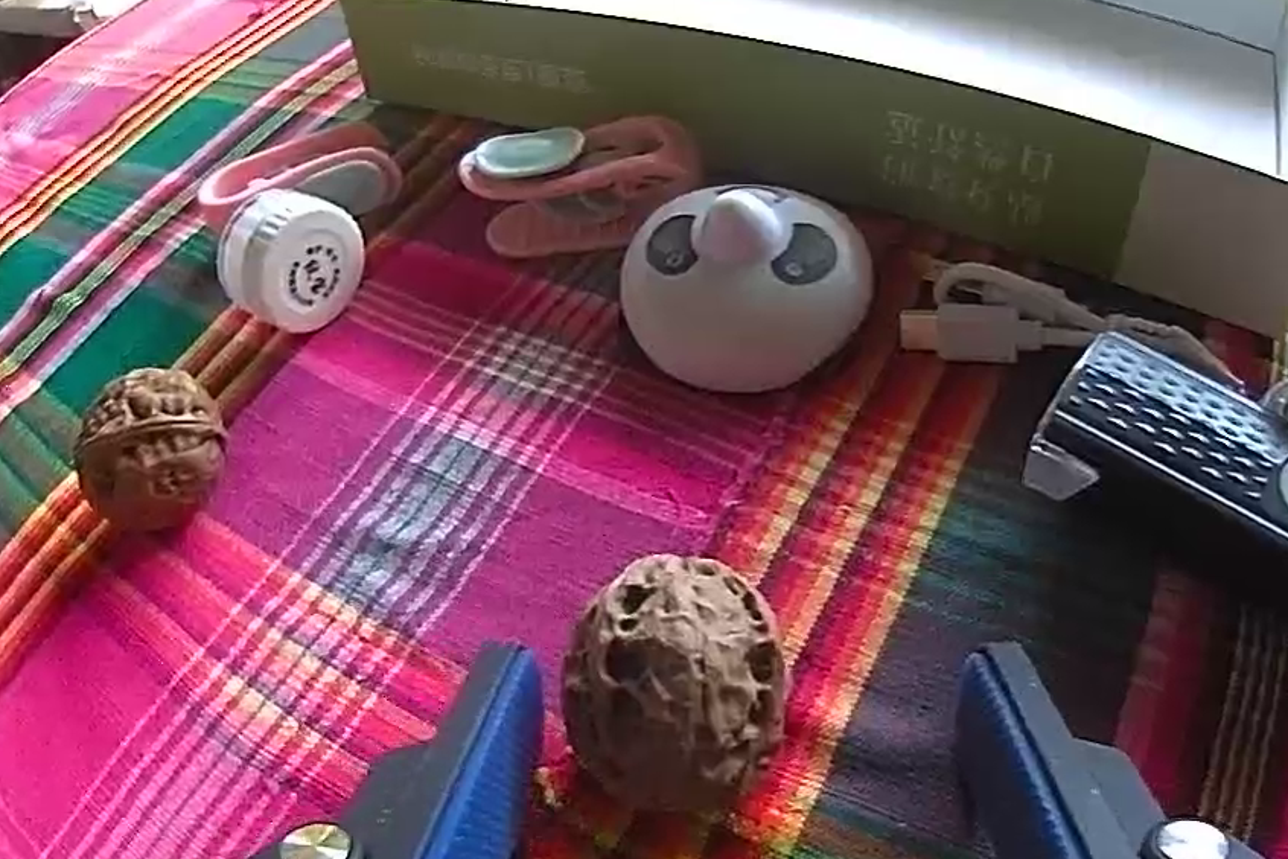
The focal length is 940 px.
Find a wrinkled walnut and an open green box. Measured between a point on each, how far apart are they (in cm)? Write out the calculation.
Wrinkled walnut: at (675, 699), depth ≈ 10.2 cm
Open green box: at (751, 90), depth ≈ 18.6 cm
Difference in the image plane ≈ 10.1 cm
Depth difference = 18.6 - 10.2 = 8.4 cm
Straight-line distance = √(difference in the image plane² + depth difference²) = √(10.1² + 8.4²) = 13.1 cm
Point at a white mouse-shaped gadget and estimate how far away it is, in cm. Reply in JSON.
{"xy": [751, 303], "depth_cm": 15.9}
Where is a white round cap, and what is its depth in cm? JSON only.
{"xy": [294, 258], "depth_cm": 16.8}
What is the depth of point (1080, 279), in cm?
18.1
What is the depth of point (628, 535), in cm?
14.7
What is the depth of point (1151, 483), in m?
0.125
